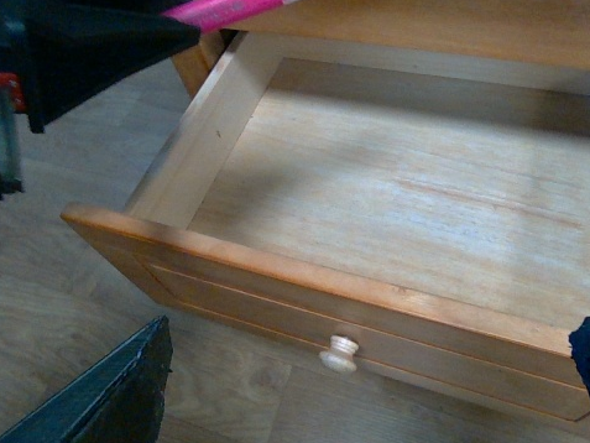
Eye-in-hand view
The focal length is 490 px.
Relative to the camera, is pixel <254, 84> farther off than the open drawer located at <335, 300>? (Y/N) Y.
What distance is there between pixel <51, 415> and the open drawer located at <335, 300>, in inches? ~7.9 inches.
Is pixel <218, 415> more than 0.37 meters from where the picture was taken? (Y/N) Y.
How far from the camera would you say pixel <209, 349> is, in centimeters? ~67.3 centimeters.
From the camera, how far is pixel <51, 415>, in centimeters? ~7.2 centimeters.
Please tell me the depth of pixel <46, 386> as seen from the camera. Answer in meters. ~0.697 meters.
